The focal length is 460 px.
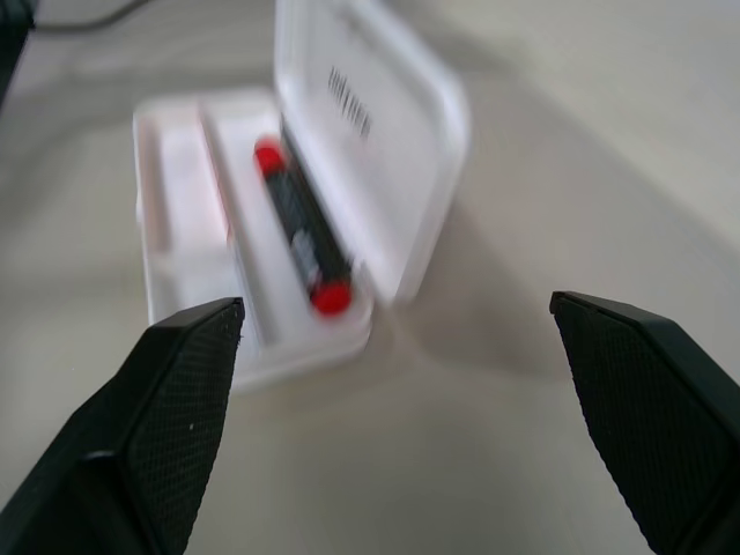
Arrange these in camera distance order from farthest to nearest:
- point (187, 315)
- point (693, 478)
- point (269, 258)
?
point (269, 258), point (187, 315), point (693, 478)

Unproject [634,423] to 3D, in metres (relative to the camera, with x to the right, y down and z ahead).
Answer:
(0.044, 0.024, 0.073)

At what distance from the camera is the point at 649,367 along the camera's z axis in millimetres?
69

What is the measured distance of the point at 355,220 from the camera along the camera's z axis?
0.192m

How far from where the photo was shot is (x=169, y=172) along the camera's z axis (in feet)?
0.828

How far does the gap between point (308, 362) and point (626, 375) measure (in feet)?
0.378

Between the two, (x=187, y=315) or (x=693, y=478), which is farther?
(x=187, y=315)

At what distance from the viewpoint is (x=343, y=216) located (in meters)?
0.197

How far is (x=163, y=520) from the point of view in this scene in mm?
63

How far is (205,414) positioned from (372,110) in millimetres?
126

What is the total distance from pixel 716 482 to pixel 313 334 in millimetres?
136

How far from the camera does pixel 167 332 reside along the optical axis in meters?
0.072

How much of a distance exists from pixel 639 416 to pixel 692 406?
12 mm

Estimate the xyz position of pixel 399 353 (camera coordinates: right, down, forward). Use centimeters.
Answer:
(1.4, 3.0, 18.5)

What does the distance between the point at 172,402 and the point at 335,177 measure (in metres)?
0.152

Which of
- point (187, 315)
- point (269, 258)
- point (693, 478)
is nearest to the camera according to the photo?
point (693, 478)

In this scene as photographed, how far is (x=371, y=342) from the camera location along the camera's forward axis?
0.624 feet

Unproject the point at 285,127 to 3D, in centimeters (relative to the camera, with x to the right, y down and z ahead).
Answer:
(-4.2, -8.0, 24.1)

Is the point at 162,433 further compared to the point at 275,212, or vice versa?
the point at 275,212

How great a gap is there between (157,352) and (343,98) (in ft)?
0.487

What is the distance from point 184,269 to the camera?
20.9cm

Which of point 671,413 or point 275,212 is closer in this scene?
point 671,413

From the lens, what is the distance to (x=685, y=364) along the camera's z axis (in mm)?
65
